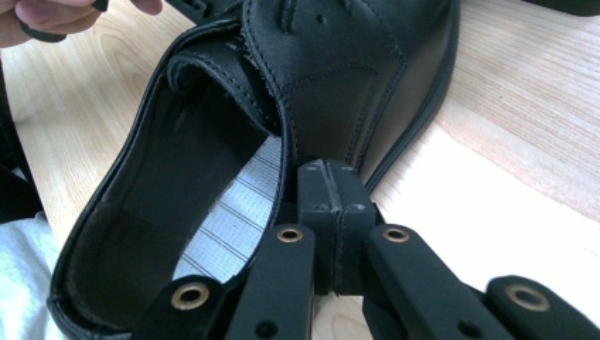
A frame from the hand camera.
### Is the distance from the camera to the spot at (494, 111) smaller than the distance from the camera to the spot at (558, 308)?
No.

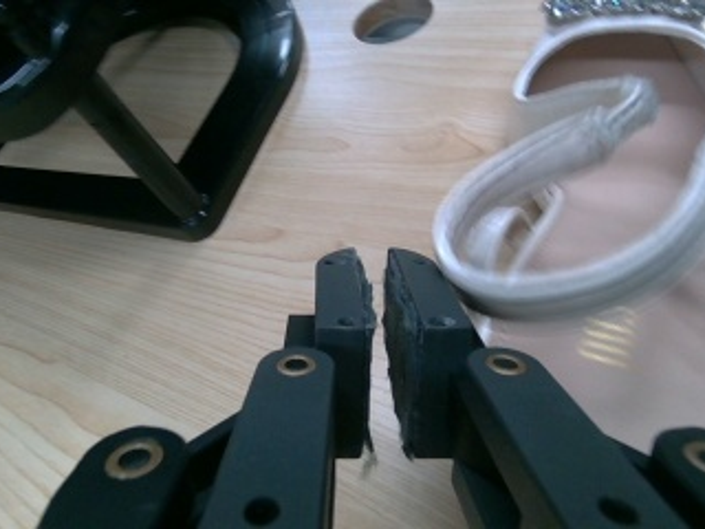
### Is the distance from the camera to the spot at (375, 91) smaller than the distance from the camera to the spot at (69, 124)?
Yes.

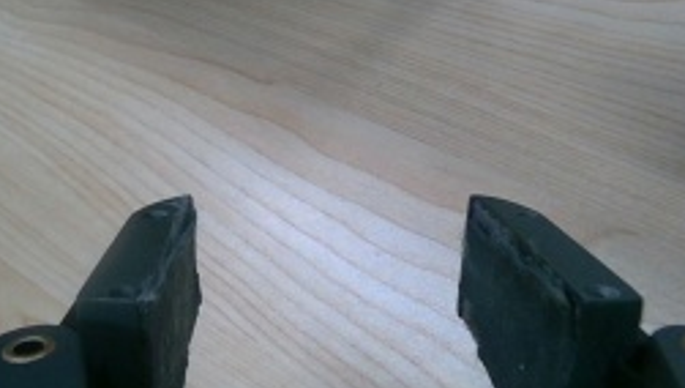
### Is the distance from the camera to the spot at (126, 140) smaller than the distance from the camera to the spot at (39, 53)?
Yes.

